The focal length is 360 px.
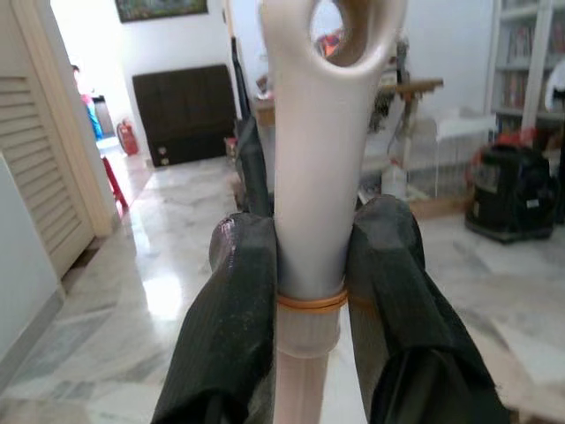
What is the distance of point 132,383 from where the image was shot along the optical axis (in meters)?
1.083

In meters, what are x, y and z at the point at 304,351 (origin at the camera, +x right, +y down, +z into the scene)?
(0.006, 0.041, 0.104)

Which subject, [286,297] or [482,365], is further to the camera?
[286,297]

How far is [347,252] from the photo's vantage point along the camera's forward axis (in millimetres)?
92

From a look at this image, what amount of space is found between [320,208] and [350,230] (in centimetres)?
1.3

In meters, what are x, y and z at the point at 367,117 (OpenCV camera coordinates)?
(0.018, -0.020, 0.076)

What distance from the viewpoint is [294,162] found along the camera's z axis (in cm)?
7.8

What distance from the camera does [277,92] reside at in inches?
2.87

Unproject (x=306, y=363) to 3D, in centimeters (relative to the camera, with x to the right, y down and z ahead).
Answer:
(0.7, 4.7, 11.0)

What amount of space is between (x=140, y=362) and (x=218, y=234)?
4.104ft

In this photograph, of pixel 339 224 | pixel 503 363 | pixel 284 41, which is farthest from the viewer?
pixel 503 363

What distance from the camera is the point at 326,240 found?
0.086 m

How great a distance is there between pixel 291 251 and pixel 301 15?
0.167 feet

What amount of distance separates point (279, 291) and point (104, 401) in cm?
119.7

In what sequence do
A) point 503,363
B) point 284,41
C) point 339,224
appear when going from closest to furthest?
1. point 284,41
2. point 339,224
3. point 503,363

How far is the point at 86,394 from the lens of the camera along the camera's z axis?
3.497ft

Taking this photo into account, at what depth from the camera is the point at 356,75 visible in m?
0.068

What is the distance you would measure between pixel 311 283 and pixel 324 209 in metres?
0.021

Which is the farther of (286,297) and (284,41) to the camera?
(286,297)

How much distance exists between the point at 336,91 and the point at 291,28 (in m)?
0.014

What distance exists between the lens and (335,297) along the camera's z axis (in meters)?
0.096

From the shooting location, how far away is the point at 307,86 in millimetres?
68

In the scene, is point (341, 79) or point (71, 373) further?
point (71, 373)
